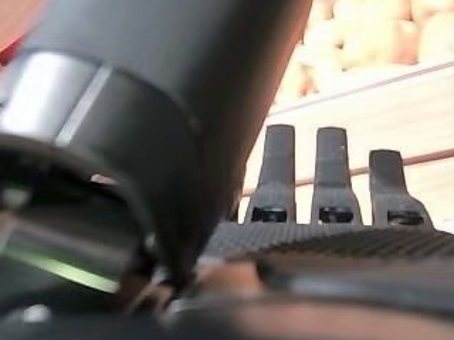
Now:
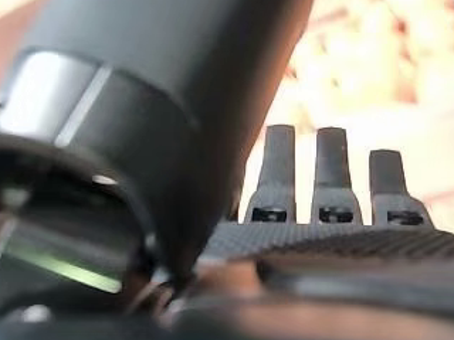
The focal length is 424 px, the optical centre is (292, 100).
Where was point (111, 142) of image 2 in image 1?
on the gripper
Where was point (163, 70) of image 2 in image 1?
on the gripper
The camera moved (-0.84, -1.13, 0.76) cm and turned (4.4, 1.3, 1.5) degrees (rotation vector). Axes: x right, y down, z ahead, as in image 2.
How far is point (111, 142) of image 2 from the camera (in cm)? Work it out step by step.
Same point in image 1: it moves with the camera, so can't triangulate
Depth by eye ≈ 5.0 cm
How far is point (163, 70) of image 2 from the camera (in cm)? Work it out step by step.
Same point in image 1: it moves with the camera, so can't triangulate
Depth by eye ≈ 5.4 cm
